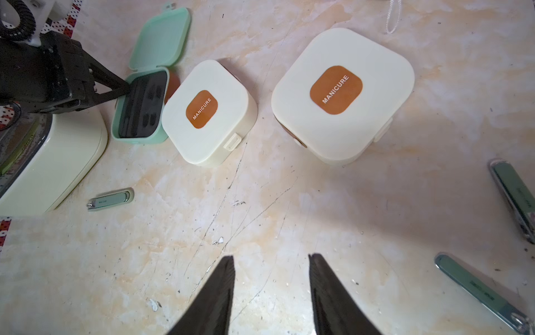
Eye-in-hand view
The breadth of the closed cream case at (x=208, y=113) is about 4 inches.
